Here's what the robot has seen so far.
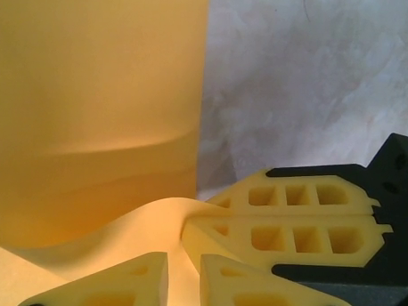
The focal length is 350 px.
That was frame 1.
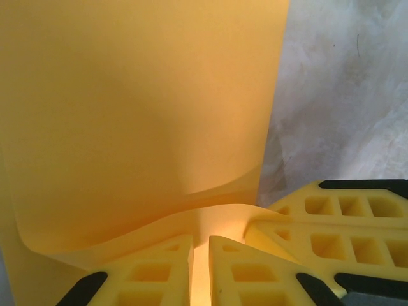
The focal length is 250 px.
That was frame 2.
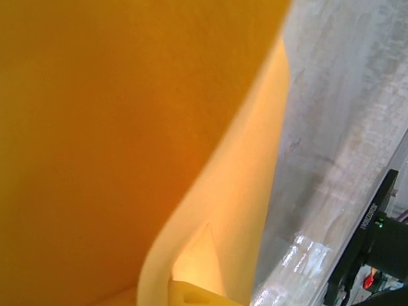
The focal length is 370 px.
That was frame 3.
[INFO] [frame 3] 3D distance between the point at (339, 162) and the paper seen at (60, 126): 201 mm.
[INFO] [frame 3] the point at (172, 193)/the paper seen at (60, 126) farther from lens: The point at (172, 193).
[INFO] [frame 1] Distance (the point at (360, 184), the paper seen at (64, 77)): 105 mm.
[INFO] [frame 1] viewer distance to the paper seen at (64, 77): 102 mm.
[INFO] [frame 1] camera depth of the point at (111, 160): 123 mm.
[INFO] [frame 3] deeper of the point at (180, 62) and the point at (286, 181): The point at (286, 181).
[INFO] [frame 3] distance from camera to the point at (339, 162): 231 mm.
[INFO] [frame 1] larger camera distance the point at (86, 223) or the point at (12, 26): The point at (86, 223).
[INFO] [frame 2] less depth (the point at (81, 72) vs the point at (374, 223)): The point at (81, 72).
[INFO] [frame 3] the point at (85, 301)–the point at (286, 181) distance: 107 mm.
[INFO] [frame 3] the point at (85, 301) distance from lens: 71 mm.
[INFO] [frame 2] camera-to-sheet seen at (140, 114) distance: 74 mm.
